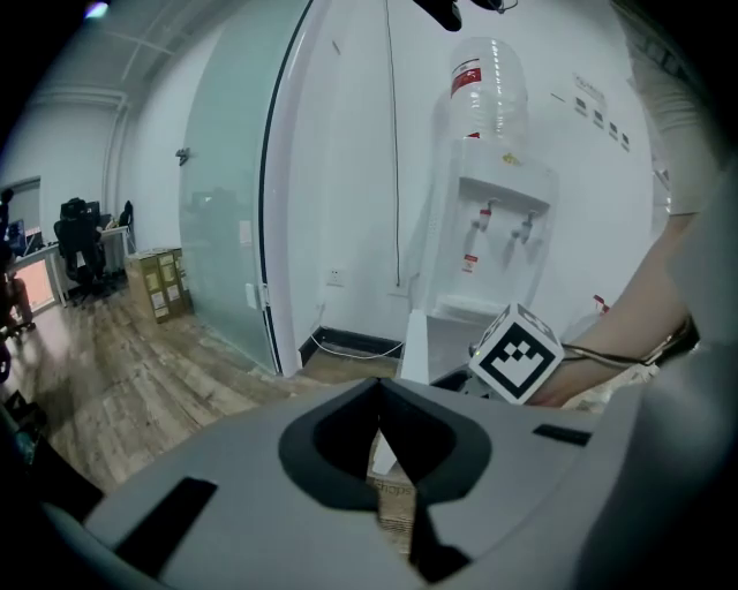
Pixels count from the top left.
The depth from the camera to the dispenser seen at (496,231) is 14.3 in.
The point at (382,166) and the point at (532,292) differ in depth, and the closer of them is the point at (532,292).
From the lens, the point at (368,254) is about 27.2 in away.
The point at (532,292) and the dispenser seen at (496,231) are 8.4 in apart.
